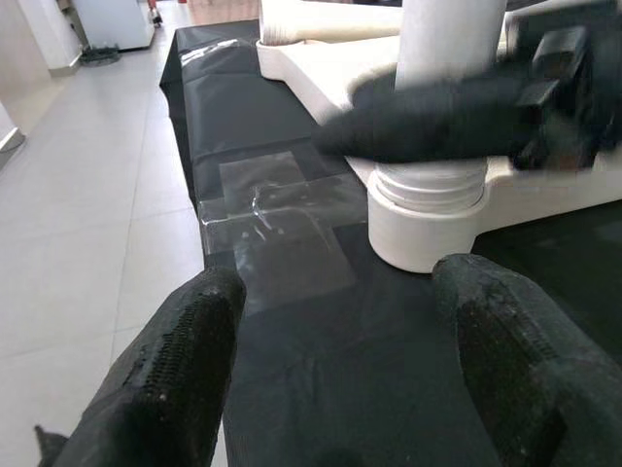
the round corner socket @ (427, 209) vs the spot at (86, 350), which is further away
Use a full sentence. Of the round corner socket @ (427, 209) and the spot at (86, 350), the camera is farther from the spot at (86, 350).
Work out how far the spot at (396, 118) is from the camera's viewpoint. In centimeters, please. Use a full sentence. The range from the camera to the spot at (396, 118) is 13.5cm.
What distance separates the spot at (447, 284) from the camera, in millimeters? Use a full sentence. The estimated depth of the spot at (447, 284) from the camera is 93mm.
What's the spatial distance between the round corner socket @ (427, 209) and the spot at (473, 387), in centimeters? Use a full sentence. As the crow flies, the round corner socket @ (427, 209) to the spot at (473, 387) is 12.5cm.
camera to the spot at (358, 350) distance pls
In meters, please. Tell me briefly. The spot at (358, 350) is at a depth of 0.180m.
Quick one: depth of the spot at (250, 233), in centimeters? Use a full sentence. The distance between the lens and the spot at (250, 233) is 25.4cm.
